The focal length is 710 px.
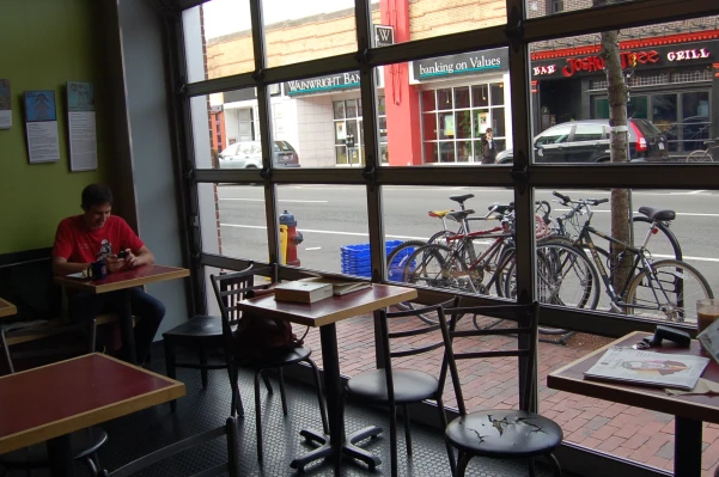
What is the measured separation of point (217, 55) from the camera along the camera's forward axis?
4784mm

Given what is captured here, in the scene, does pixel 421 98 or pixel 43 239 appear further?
pixel 43 239

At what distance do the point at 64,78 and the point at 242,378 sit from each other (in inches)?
93.6

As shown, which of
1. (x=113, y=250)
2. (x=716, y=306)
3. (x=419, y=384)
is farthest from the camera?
(x=113, y=250)

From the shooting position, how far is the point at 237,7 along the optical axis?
14.8 feet

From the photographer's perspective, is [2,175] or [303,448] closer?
[303,448]

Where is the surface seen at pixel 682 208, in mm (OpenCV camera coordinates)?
(1206, -113, 2677)

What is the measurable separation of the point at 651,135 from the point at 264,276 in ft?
7.79

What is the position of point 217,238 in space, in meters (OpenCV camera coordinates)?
(-1.05, 0.00, 5.16)

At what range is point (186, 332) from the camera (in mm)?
4003

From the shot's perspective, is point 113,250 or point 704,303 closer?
point 704,303

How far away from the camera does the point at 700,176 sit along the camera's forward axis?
8.32 ft

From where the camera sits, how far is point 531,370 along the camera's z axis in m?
2.80

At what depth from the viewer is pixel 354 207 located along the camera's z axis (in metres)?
3.96

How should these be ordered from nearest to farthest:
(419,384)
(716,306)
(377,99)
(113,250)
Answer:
(716,306), (419,384), (377,99), (113,250)

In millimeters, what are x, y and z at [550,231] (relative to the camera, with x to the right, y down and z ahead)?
(865, -34, 3225)

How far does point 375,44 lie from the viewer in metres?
3.63

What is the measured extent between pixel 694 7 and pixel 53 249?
3681mm

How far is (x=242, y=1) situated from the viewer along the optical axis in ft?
14.6

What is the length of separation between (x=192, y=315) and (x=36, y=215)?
4.33ft

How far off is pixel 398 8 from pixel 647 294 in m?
1.78

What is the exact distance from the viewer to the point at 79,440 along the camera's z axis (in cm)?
255

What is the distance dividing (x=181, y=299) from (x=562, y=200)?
10.2ft
